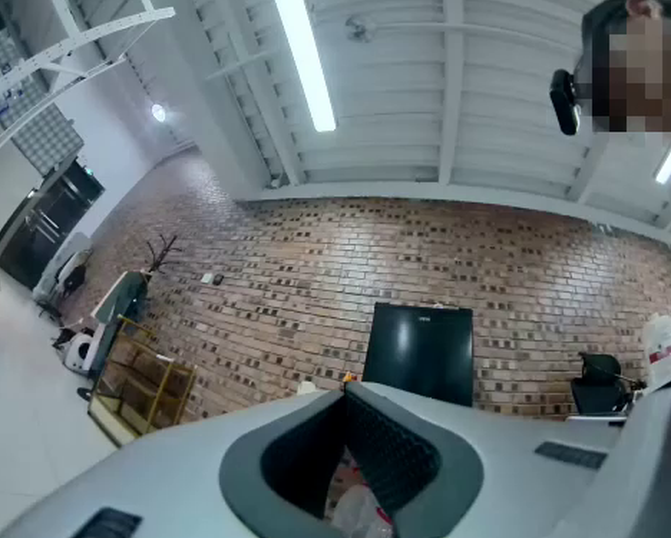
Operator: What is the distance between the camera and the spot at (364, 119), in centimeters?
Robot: 179.4 centimeters.
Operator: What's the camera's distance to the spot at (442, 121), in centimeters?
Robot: 160.1 centimeters.
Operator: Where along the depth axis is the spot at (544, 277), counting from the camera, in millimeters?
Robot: 1163 millimeters.
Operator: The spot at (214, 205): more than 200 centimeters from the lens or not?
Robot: Yes.
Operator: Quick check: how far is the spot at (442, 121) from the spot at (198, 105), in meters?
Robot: 2.184 meters.
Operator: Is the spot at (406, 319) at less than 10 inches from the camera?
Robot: No.
